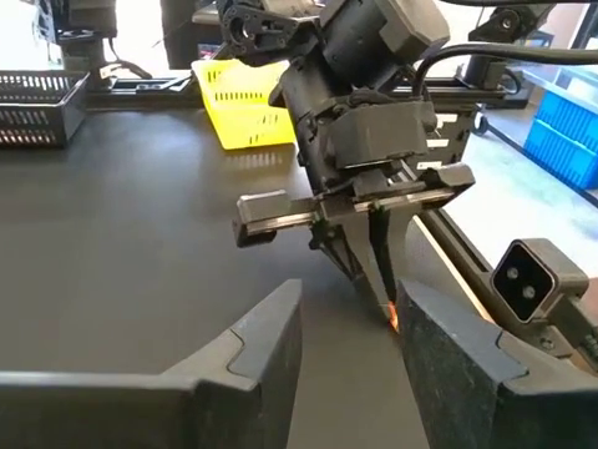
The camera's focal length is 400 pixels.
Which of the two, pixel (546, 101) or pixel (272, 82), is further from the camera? pixel (546, 101)
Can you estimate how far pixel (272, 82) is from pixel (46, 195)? 32.3 cm
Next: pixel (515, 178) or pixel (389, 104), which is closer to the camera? pixel (389, 104)
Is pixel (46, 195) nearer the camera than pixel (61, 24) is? yes
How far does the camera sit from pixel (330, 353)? 25.7 cm
